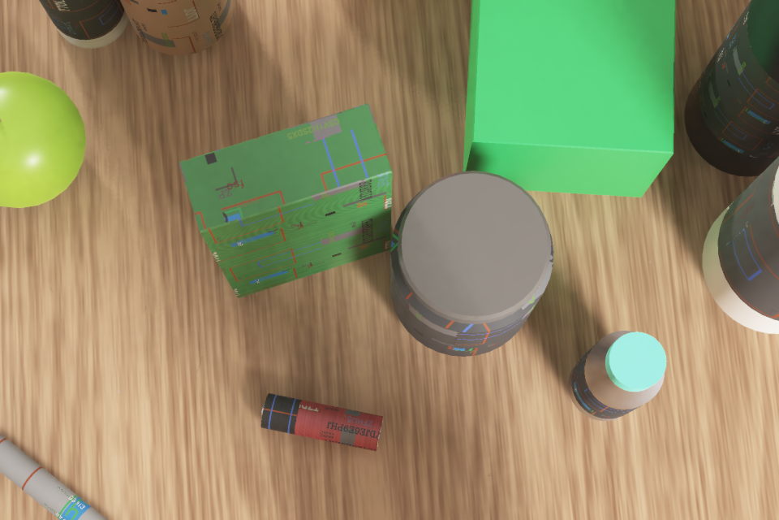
The distance from the camera to the jar near (469, 262) comes out to 71.1 cm.
The camera is separated from the bottle near (617, 375) by 70.3 cm.
The camera depth at the box near (294, 200) is 65.7 cm.
Measured point to point, the jar near (469, 262) and the spot at pixel (342, 127) are 10.4 cm apart.
The z-distance from the camera to the battery near (321, 422) is 78.9 cm.
In this image, the depth of the spot at pixel (342, 127) is roughly 66.5 cm.
